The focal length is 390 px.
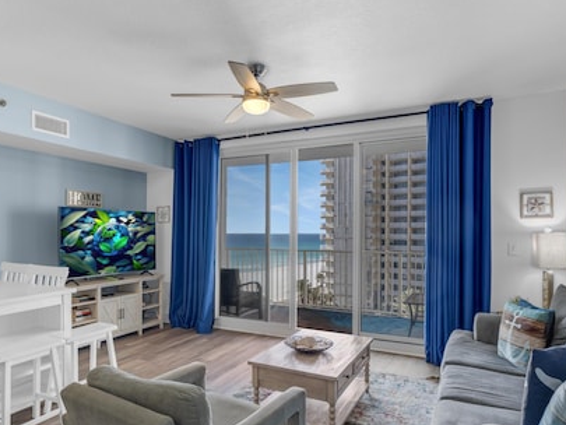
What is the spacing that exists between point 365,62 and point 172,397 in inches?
105

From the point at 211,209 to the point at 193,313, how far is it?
1437mm

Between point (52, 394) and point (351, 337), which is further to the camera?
point (351, 337)

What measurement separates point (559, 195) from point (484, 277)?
0.97 meters

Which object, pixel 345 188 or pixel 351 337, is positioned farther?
pixel 345 188

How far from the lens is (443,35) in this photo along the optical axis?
2.63 metres

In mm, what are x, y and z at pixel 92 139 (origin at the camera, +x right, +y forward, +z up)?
(-2054, 4136, 778)

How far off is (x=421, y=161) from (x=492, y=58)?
169 centimetres

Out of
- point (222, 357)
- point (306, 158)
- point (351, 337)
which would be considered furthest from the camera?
point (306, 158)

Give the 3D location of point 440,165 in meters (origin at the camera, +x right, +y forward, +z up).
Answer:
(1.54, 3.89, 0.45)

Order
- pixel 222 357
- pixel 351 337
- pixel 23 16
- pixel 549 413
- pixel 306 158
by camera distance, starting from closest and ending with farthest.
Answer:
1. pixel 549 413
2. pixel 23 16
3. pixel 351 337
4. pixel 222 357
5. pixel 306 158

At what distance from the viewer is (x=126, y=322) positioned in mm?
4557

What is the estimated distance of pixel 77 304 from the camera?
13.4 feet

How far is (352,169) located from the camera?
449 cm

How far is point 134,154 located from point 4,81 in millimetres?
1598

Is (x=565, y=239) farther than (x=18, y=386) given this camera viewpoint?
Yes

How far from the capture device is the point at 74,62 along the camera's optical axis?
2.94 m

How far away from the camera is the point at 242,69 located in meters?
2.44

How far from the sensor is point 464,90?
142 inches

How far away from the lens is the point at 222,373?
348cm

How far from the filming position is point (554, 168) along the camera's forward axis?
143 inches

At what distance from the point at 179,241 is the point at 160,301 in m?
0.86

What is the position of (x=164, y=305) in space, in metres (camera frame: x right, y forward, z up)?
(-1.68, 5.31, -1.32)
